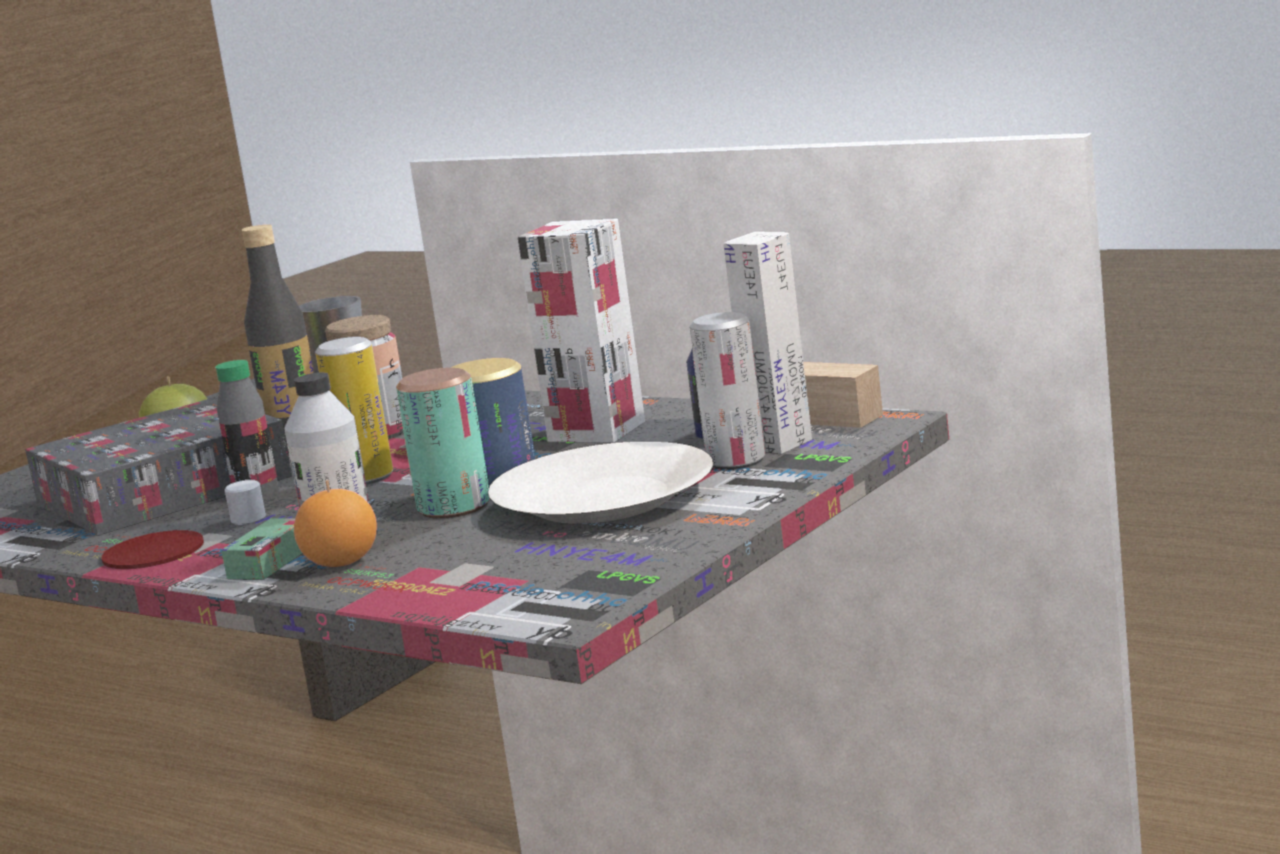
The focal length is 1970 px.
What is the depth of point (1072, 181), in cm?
208.0
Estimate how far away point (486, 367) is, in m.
1.79
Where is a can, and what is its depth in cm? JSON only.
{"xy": [443, 442], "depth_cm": 171.3}
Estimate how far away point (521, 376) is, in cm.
179.0
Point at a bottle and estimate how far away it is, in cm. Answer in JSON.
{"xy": [244, 428], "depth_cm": 184.9}
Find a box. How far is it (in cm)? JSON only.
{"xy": [261, 551], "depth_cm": 163.4}
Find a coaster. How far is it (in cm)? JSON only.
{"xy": [152, 549], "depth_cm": 174.8}
